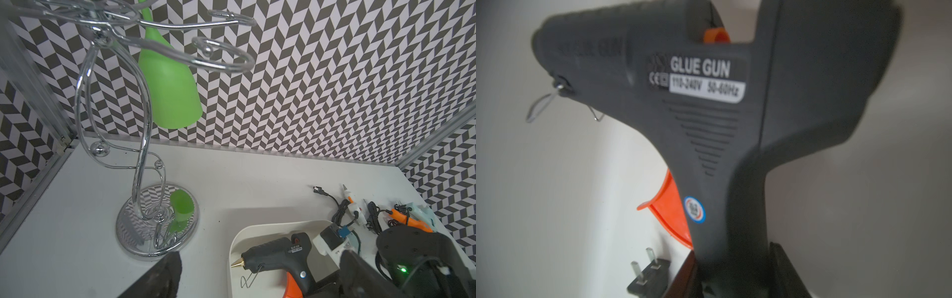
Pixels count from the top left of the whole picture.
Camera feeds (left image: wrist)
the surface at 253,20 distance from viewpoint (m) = 0.321
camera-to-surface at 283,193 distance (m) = 0.485
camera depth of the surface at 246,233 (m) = 0.348
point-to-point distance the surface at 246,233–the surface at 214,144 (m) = 0.286
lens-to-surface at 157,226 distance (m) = 0.330
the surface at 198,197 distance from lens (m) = 0.405
